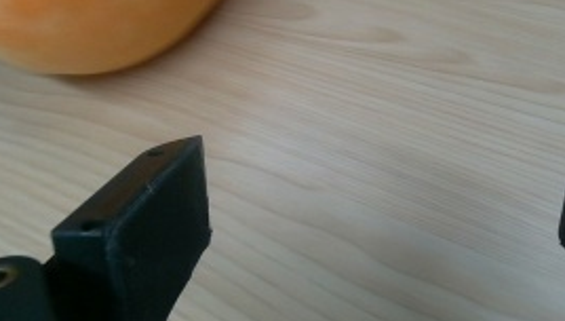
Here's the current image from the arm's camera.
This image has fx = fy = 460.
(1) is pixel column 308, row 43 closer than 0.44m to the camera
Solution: Yes.
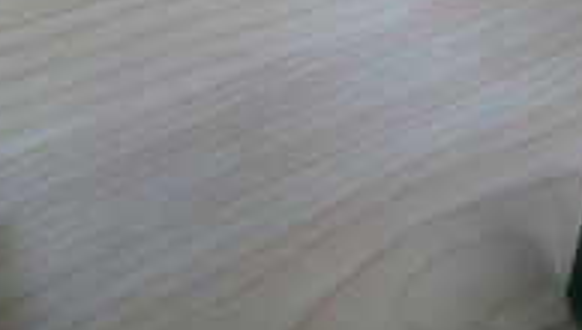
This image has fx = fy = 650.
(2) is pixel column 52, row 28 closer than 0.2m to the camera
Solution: Yes.
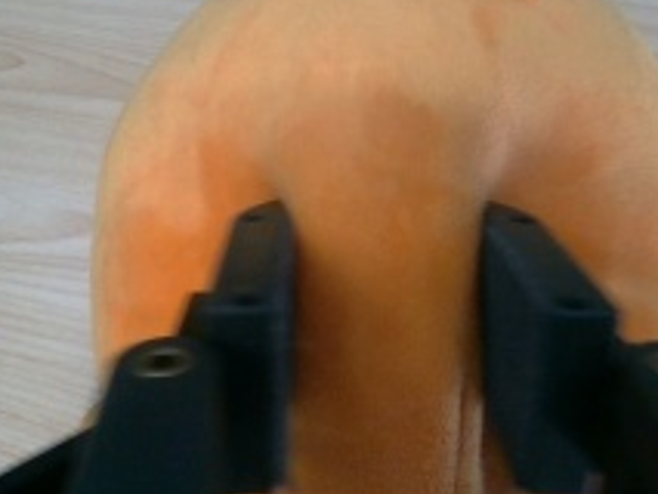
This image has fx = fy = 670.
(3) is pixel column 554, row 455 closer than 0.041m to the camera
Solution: No.
